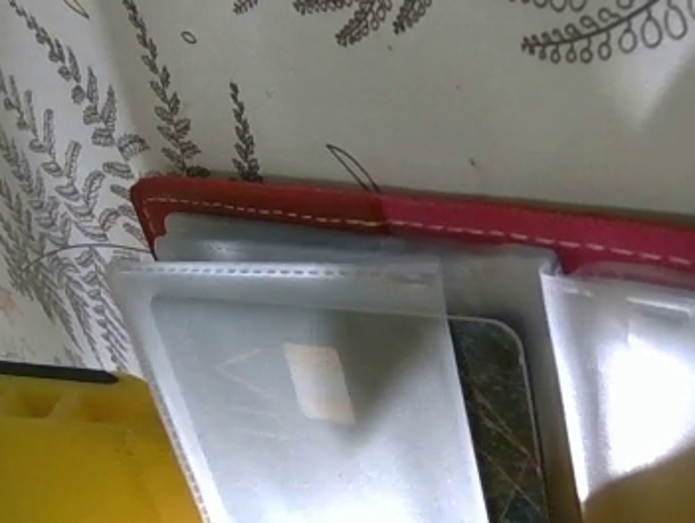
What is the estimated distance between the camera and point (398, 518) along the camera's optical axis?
0.10 metres

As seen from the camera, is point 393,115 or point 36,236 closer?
point 393,115

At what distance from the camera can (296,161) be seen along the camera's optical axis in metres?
0.10

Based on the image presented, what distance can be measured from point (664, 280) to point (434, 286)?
24mm

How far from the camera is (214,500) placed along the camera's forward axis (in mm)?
129

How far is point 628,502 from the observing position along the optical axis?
0.08 m

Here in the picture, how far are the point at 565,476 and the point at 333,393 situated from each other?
0.100ft

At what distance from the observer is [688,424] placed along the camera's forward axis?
67 mm

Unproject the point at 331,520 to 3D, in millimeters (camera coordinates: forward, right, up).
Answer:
(111, -2, -37)

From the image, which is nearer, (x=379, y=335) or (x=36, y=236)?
(x=379, y=335)

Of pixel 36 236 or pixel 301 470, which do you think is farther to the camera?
pixel 36 236

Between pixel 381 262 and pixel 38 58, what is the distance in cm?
9.9

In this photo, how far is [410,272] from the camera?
3.21 inches

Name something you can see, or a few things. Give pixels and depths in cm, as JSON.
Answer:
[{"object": "credit cards", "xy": [315, 415], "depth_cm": 10.2}]

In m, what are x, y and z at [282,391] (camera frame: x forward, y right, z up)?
(0.104, -0.009, -0.017)

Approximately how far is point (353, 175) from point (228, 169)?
0.03m

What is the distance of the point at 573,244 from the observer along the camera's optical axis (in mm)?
72

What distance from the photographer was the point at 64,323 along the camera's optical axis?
21.8 centimetres
